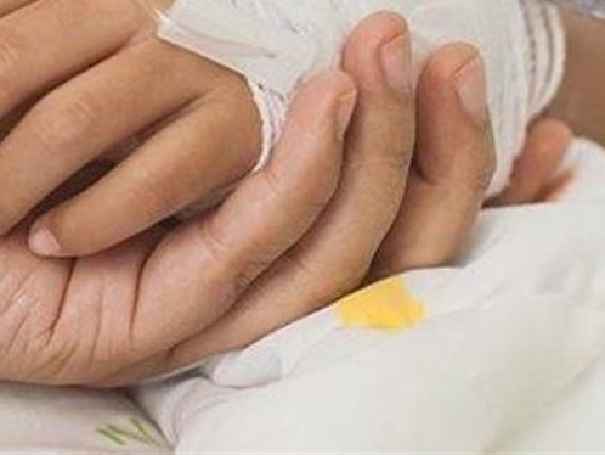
<question>please estimate depth for the adhesive tape strip
[a] 115 centimetres [b] 76 centimetres [c] 175 centimetres [d] 50 centimetres</question>
<answer>d</answer>
<question>How wide is the adhesive tape strip from the gripper's point of view in cm?</question>
<answer>1 centimetre</answer>
